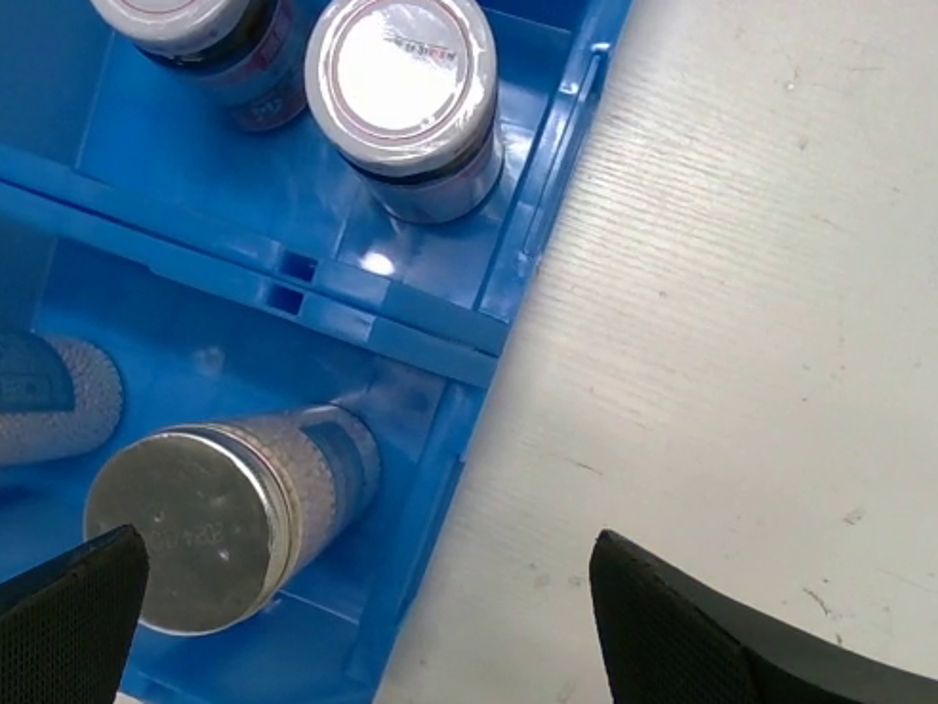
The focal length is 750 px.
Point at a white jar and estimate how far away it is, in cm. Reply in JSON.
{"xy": [237, 42], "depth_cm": 26.0}
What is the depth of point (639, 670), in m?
0.119
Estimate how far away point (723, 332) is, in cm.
31.6
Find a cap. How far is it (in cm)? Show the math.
Pixel: (403, 65)
Edges: (307, 85), (496, 85)
Size in the image = 496 - 307 = 189 px
True size ≈ 6.0 cm
Distance from the camera = focal length × true size / size in the image = 750 × 6.0 / 189 = 23.8 cm
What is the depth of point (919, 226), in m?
0.298
